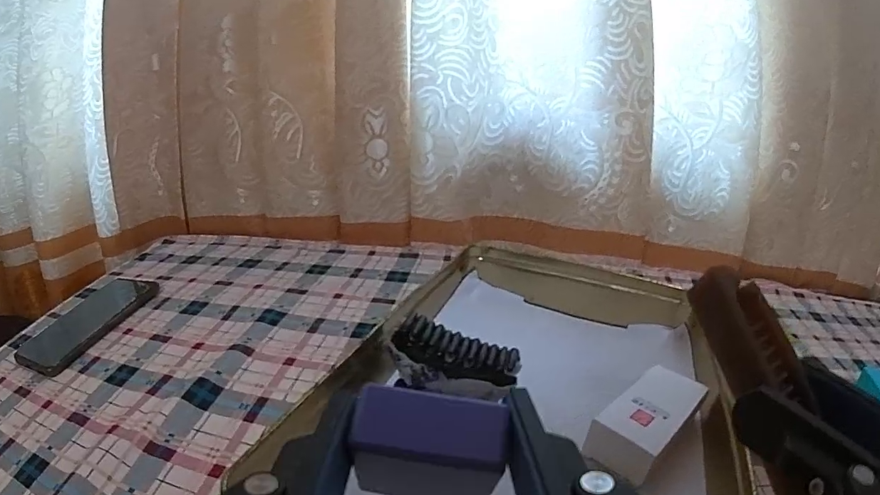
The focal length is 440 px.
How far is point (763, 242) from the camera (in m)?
0.437
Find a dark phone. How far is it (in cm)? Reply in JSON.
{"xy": [102, 310], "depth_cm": 32.3}
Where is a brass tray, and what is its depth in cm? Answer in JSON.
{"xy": [593, 294], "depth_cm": 33.6}
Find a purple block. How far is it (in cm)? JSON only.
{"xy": [399, 422], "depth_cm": 10.1}
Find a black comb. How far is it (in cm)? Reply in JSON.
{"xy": [427, 342], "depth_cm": 22.9}
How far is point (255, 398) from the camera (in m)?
0.253
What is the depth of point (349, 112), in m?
0.435
